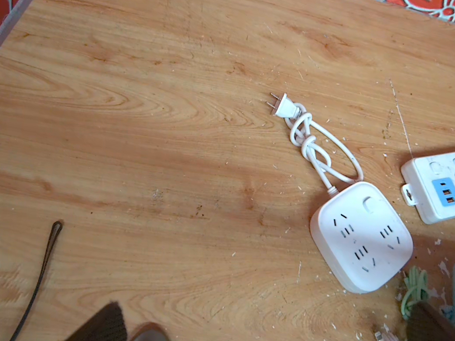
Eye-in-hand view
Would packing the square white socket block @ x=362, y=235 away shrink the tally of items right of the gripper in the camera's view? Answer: Yes.
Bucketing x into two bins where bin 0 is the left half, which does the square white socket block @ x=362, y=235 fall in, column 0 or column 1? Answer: Column 1.
